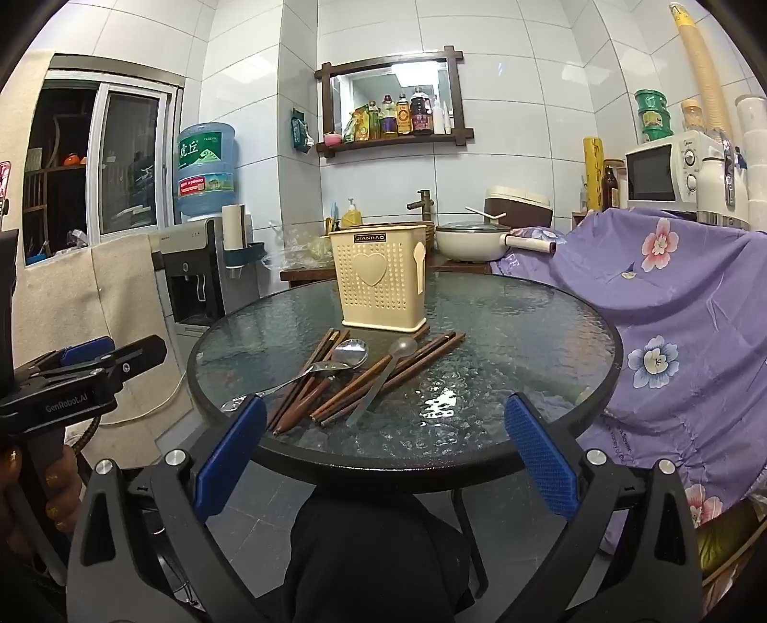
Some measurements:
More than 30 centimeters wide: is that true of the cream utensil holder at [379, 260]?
no
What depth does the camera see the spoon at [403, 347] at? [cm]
36.2
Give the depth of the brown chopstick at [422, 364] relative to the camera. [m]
0.343
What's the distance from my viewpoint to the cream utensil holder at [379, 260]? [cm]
42.9
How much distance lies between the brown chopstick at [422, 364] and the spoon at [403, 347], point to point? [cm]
3.4
